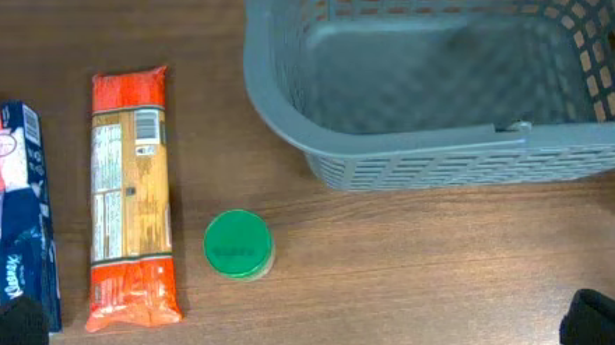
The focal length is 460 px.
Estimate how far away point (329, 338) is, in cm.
50.0
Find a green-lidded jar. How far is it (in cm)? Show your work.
Location: (238, 243)
Edges: (239, 210), (239, 280)
Apparent size = 280 − 210 = 70 px
Real size ≈ 6.8 cm
Depth = focal length × real size / apparent size = 460 × 6.8 / 70 = 44.7 cm
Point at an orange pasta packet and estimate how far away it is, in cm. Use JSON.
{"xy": [132, 263], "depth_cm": 48.7}
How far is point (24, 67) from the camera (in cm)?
58.7
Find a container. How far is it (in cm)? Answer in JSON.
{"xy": [508, 46], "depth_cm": 59.7}
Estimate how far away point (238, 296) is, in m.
0.51
